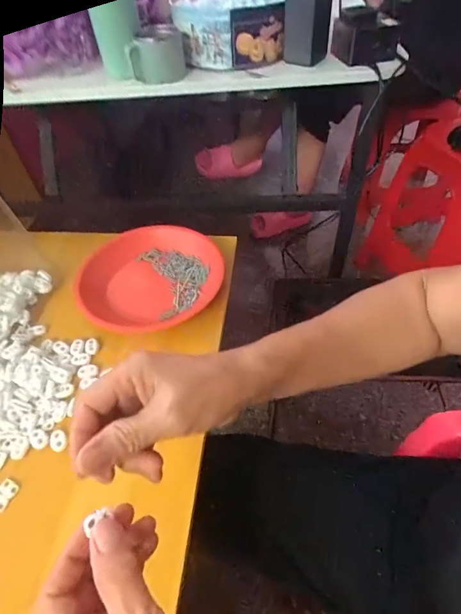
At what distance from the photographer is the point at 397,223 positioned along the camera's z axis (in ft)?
3.64

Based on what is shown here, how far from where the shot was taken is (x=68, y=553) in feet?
0.70

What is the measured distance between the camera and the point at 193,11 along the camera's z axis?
554 mm

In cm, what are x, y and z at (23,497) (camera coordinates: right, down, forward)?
(-19.4, 17.8, 35.4)

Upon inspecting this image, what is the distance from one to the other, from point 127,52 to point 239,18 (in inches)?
6.53

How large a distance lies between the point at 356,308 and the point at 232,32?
45.8 centimetres

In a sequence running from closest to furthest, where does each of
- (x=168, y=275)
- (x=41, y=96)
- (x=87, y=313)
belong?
(x=87, y=313)
(x=168, y=275)
(x=41, y=96)

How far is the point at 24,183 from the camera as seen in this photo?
76.9cm

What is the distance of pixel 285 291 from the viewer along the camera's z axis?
0.83m

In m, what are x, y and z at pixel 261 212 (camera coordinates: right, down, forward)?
(0.063, -0.191, 0.765)

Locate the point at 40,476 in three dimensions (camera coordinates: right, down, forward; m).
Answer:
(-0.184, 0.164, 0.366)

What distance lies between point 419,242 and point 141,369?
1.12 meters

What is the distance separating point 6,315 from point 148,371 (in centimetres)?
31.3

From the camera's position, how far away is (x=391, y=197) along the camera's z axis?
3.308 feet

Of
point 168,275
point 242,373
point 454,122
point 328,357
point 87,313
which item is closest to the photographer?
point 242,373

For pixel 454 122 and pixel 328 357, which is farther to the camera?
pixel 454 122

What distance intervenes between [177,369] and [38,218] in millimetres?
724

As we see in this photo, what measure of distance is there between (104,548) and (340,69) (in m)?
0.60

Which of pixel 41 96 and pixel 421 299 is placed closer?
pixel 421 299

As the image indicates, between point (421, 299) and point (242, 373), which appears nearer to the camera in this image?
point (242, 373)

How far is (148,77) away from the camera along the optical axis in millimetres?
586

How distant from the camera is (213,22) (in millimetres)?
550

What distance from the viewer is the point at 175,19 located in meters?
0.58
